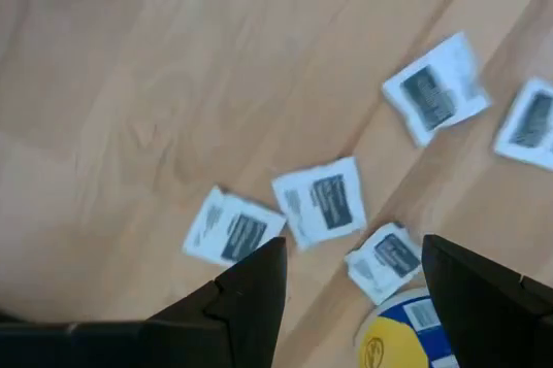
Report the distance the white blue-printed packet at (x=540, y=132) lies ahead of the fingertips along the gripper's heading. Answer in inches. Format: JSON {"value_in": 4.9}
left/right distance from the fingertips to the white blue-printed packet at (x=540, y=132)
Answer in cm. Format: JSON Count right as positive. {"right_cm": 13.6}
